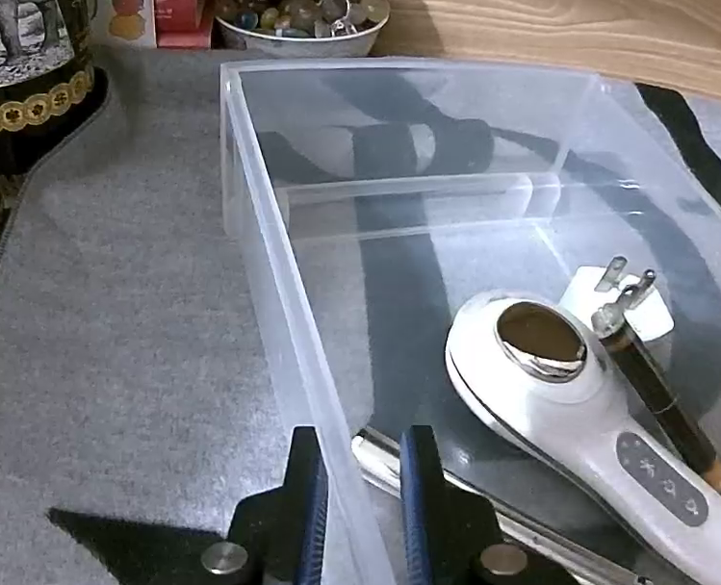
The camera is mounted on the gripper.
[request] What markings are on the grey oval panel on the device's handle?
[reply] It has a row of small light-coloured symbols.
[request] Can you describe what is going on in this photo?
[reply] A clear plastic bin sits on grey fabric, holding a white handheld device, a white plug, a dark stick-like item and a shiny metal rod. Two black gripper fingers reach in from the bottom, on either side of the bin's wall. Behind the bin are a bowl of round, shiny pieces, a dark patterned container and a wooden surface.
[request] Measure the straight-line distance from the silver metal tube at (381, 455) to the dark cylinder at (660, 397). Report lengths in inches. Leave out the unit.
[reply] 3.7
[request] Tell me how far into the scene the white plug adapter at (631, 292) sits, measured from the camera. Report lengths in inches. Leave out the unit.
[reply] 8.1
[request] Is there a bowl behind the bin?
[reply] Yes, there is.
